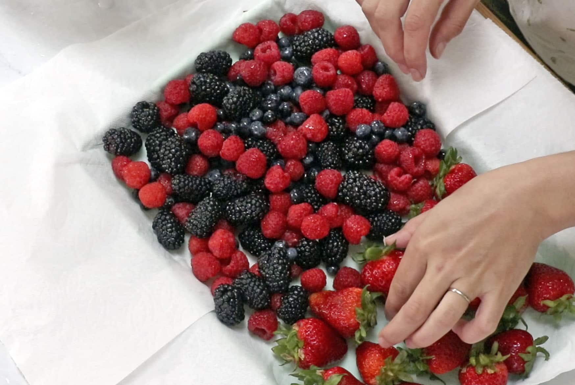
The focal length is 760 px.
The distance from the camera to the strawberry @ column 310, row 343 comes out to 0.51 meters.
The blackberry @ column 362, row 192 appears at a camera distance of 0.55 meters.
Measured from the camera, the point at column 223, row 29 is 0.63 meters away.
